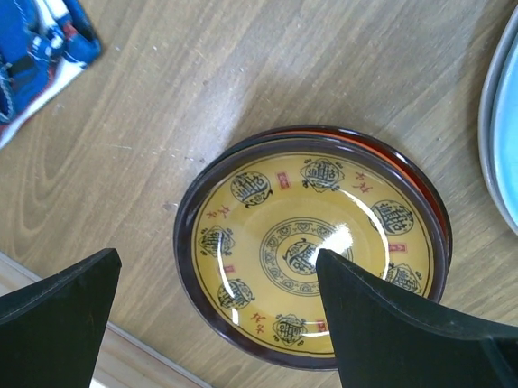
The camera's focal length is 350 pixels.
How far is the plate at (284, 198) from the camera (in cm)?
21.0
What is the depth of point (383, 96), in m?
0.19
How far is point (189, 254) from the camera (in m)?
0.22
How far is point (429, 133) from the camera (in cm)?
19.0
